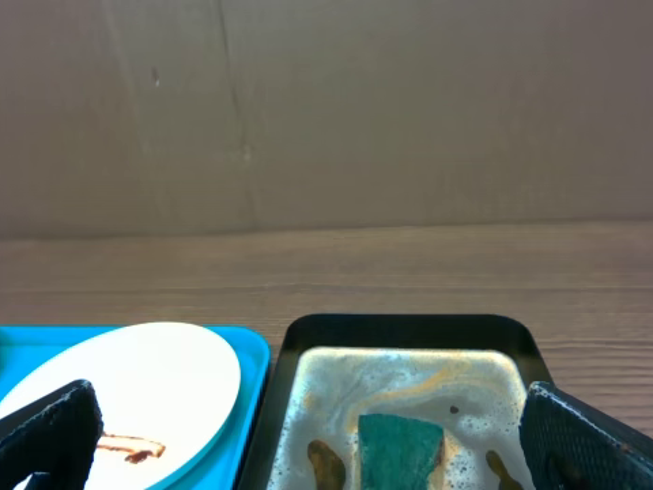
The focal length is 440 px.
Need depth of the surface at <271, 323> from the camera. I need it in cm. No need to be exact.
around 44 centimeters

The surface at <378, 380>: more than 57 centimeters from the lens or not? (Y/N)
N

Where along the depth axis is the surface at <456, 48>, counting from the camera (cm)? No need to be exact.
around 52 centimeters

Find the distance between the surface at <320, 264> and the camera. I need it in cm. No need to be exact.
around 55 centimeters

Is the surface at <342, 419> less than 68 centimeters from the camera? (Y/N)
Y

